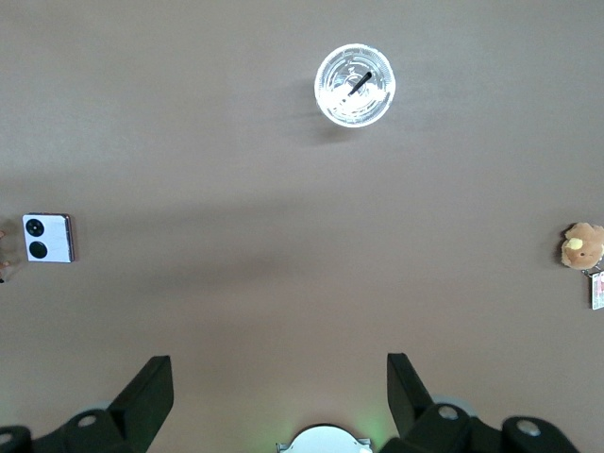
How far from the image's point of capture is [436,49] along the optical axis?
55.4 centimetres

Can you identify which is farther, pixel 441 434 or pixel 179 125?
pixel 179 125

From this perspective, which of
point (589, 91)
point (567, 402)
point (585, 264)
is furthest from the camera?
point (567, 402)

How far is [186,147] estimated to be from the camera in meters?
0.599

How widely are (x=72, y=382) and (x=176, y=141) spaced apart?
1.698 ft

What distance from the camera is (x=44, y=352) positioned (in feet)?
2.272

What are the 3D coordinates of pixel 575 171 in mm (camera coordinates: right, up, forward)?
(440, 92, 587)

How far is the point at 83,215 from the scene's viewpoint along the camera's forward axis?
2.066ft

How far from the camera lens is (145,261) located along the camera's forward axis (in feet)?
2.117

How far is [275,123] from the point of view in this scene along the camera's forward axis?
586mm

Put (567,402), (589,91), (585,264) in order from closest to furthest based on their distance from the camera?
(589,91)
(585,264)
(567,402)

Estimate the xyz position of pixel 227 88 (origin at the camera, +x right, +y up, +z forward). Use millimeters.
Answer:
(-121, 222, 577)

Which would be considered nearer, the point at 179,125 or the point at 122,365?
the point at 179,125

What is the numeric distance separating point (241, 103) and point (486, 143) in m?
0.398

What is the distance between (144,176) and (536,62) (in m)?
0.648

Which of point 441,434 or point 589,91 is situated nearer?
point 441,434

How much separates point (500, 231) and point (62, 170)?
74.8 centimetres

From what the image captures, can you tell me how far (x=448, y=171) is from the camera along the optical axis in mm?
595

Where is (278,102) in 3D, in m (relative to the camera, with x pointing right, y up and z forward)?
(-0.041, 0.200, 0.579)

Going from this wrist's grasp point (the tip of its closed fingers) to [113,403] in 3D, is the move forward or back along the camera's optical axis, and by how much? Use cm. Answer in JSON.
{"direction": "back", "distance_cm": 4.8}

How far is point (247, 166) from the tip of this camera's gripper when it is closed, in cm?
47.5

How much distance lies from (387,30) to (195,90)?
311 millimetres

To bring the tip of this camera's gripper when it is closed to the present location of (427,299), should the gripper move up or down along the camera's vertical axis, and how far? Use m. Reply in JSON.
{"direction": "down", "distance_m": 0.067}

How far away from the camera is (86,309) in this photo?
26.34 inches

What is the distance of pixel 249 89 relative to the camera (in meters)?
0.576

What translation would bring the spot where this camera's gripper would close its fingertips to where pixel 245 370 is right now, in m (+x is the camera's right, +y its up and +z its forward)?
(-0.100, -0.209, 0.524)

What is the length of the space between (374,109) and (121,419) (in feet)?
1.385
